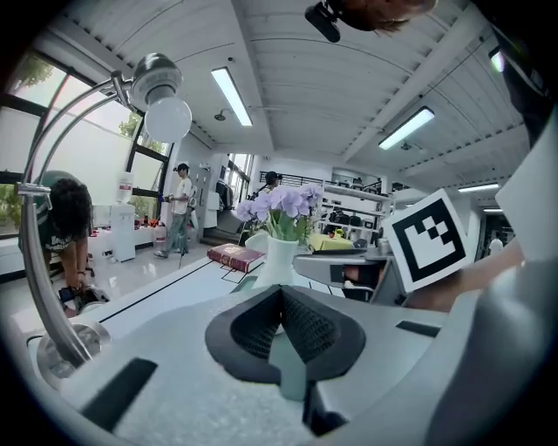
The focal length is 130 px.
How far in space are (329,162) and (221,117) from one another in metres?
2.605

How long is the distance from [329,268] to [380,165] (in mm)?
4219

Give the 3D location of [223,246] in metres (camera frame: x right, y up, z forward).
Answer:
(-0.280, -0.121, 0.622)

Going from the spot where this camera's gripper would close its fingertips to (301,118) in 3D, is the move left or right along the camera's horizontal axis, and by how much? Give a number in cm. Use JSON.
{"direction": "right", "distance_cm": 37.8}

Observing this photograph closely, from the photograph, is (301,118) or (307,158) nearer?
(301,118)

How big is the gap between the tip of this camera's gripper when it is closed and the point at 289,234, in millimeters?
124

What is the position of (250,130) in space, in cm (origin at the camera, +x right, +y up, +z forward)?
(-63.9, 202.7, 251.8)

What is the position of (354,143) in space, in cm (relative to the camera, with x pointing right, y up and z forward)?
(157.3, 166.3, 231.1)

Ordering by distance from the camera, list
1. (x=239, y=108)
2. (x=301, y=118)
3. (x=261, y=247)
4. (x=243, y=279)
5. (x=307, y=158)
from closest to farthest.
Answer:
(x=243, y=279) → (x=261, y=247) → (x=239, y=108) → (x=301, y=118) → (x=307, y=158)

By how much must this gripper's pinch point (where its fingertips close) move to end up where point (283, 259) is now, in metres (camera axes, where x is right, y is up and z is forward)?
(-0.001, -0.015, 0.124)

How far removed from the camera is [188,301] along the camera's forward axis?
26.4 cm

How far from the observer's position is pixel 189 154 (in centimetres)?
247.7

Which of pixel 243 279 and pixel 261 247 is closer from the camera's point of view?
pixel 243 279

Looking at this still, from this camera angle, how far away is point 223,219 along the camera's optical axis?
363.8cm

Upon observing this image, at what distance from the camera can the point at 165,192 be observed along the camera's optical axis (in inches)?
86.50

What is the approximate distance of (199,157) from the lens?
2.785m

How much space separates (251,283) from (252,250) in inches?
9.03

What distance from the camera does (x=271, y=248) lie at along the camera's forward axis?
0.767 ft

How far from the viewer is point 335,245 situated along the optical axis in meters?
1.757

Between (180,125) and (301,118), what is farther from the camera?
(301,118)

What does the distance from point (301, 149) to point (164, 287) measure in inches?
141.89

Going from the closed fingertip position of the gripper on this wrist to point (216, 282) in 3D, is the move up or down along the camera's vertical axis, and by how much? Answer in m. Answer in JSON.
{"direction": "down", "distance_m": 0.145}

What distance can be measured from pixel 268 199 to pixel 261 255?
0.415 meters

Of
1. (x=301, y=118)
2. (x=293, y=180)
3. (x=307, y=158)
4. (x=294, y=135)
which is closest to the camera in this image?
(x=301, y=118)

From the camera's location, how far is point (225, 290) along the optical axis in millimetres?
354

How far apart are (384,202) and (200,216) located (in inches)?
184.24

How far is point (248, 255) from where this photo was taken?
55.3 centimetres
